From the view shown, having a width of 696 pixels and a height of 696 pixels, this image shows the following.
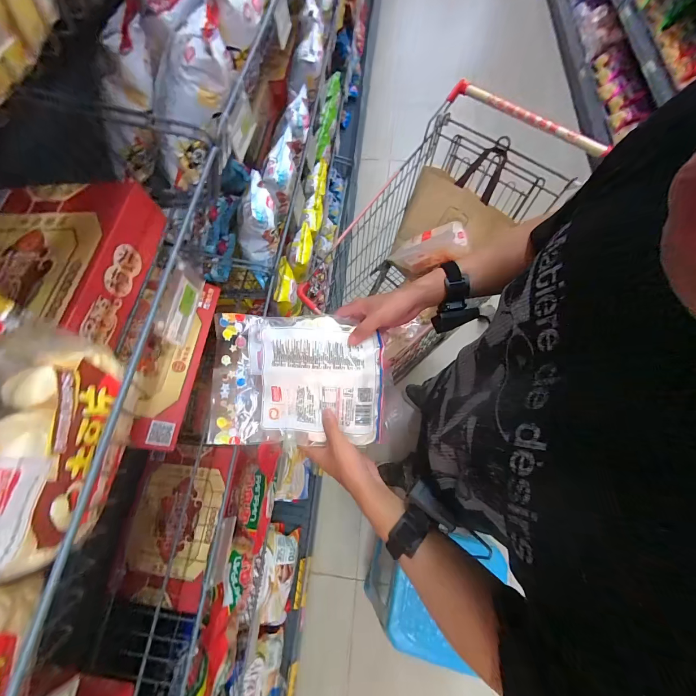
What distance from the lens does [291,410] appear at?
474 millimetres

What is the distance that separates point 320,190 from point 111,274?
3.009 ft

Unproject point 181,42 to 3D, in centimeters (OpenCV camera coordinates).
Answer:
(-22.4, -41.0, 42.2)

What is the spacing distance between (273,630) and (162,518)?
553mm

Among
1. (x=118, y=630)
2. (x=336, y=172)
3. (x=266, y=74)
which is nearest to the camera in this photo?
(x=118, y=630)

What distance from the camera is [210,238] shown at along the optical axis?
789mm

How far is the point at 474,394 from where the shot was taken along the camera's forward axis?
1.085 ft

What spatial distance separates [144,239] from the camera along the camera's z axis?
0.48 metres

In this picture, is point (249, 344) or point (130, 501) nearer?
point (249, 344)

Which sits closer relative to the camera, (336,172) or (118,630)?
(118,630)

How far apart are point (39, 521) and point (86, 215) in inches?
16.30

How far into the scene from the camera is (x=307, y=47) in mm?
904

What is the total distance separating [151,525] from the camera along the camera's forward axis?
831 millimetres

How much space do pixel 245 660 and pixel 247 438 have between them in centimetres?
88.0

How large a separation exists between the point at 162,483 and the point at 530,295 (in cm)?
99.4

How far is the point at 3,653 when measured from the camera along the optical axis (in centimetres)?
24.4

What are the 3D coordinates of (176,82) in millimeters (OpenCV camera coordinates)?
(-238, -369, 437)

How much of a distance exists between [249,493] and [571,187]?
3.720 ft

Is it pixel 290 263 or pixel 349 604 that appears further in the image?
pixel 349 604

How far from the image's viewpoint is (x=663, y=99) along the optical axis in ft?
4.72

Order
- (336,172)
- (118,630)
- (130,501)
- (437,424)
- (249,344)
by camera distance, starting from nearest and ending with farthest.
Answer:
1. (437,424)
2. (249,344)
3. (118,630)
4. (130,501)
5. (336,172)

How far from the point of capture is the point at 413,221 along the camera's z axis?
107.6cm

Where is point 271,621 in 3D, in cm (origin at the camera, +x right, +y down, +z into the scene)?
(-25.0, 89.0, 102.5)
